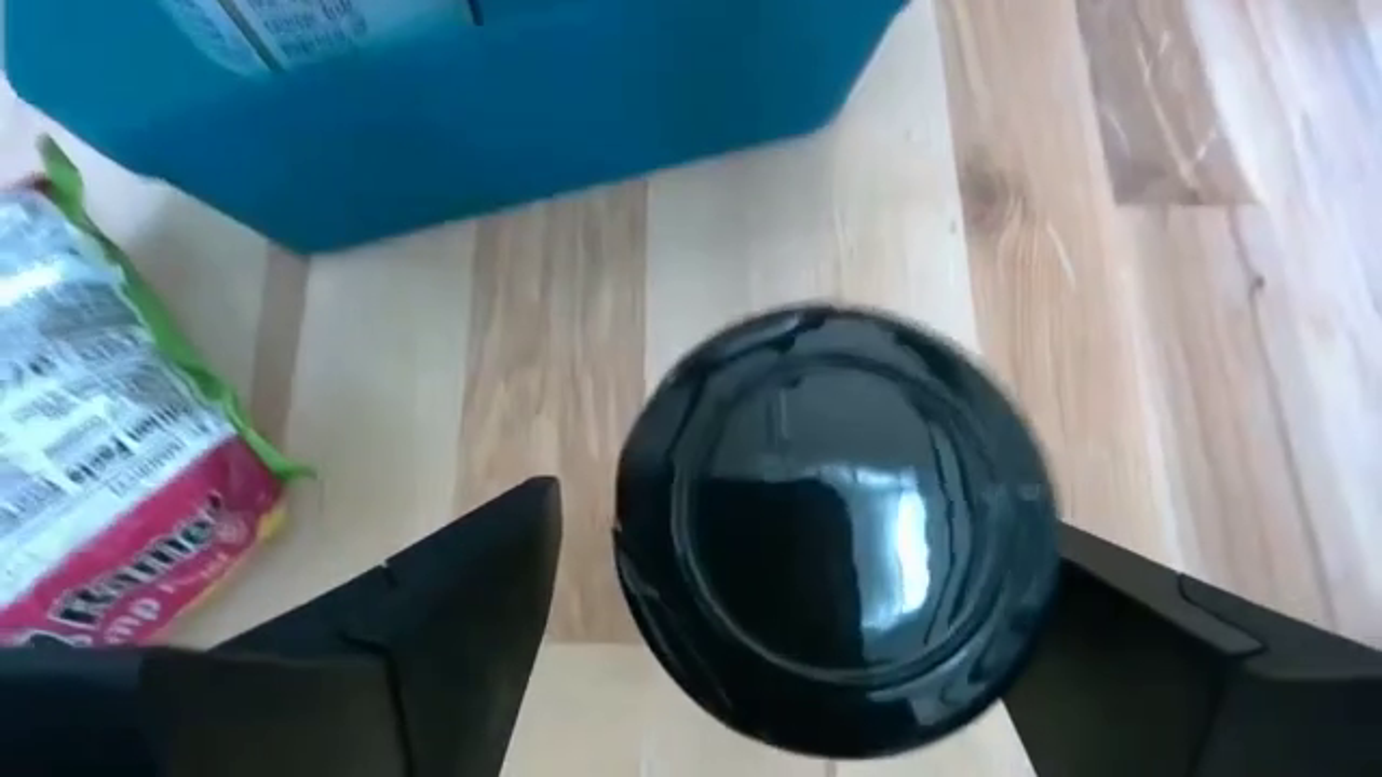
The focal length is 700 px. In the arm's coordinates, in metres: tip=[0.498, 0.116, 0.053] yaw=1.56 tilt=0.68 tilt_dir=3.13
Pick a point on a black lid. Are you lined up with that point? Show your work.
Black lid: pixel (836, 560)
Where the gripper would land if it went straight down: (759, 511)
Gap right in the image ≈ 0.002 m
Gap up in the image ≈ -0.011 m
Image right, in the arm's axes = (cos(yaw), sin(yaw)) = (cos(1.56), sin(1.56)) = (0.011, 1.000)
Image up, in the arm's axes = (-sin(yaw), cos(yaw)) = (-1.000, 0.011)
Move = gap right × image right + gap up × image up = 0.002 × (0.011, 1.000) + (-0.011) × (-1.000, 0.011) = (0.011, 0.002) m
Target = tip + move = (0.498, 0.116) + (0.011, 0.002) = (0.509, 0.118) m
Distance to move = √(0.011² + 0.002²) = 0.011 m
Lined up (within 0.02 m)? 0.011 < 0.02, so yes
